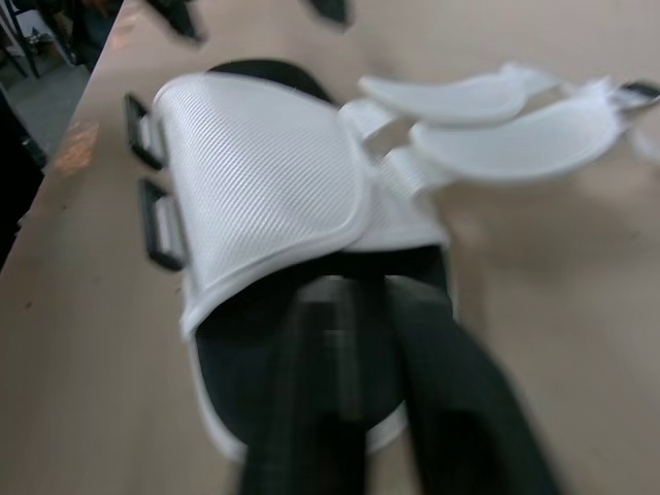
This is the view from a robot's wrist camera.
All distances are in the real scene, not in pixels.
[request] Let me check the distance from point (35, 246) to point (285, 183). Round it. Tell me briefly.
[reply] The distance separating point (35, 246) and point (285, 183) is roughly 16 centimeters.
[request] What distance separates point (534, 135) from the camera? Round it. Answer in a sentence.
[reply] Seen from the camera, point (534, 135) lies at a depth of 16 centimeters.
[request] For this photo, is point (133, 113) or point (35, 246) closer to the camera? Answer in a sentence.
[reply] Between point (35, 246) and point (133, 113), the nearer to the camera turns out to be point (133, 113).
